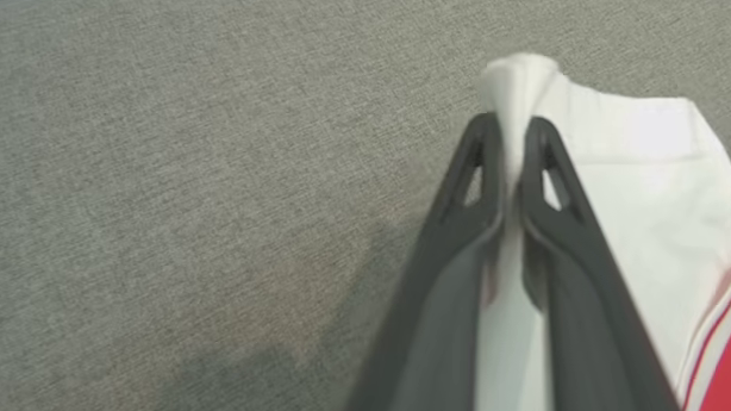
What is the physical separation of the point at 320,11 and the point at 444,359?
20.3cm

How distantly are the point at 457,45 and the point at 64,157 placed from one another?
149 mm

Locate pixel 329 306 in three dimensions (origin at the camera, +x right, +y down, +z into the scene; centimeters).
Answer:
(-1.1, 3.2, 20.4)

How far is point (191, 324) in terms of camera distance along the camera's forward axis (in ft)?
0.65

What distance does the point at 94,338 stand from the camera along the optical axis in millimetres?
196

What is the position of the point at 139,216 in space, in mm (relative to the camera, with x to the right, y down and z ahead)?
(-72, 2, 208)

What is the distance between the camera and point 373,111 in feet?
0.74

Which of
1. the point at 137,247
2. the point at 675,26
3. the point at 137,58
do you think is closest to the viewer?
the point at 137,247

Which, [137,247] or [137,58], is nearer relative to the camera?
[137,247]

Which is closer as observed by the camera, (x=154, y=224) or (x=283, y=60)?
(x=154, y=224)

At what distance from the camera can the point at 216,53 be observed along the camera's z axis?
232mm

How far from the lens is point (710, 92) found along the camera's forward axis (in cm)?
24.6

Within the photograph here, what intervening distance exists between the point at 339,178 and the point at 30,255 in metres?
0.10

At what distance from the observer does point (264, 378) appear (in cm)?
19.6

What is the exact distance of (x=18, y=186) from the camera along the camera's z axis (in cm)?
20.8

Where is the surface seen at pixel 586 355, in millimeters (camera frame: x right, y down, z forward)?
(25, 17, 66)

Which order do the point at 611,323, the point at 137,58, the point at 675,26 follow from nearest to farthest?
1. the point at 611,323
2. the point at 137,58
3. the point at 675,26

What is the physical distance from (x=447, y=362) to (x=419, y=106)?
0.17 m

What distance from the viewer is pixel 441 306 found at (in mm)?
72

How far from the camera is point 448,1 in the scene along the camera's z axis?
0.818 feet

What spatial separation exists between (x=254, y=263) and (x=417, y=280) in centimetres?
13.7

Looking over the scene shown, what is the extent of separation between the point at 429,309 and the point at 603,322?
21mm

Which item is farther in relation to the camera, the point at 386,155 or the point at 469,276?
the point at 386,155
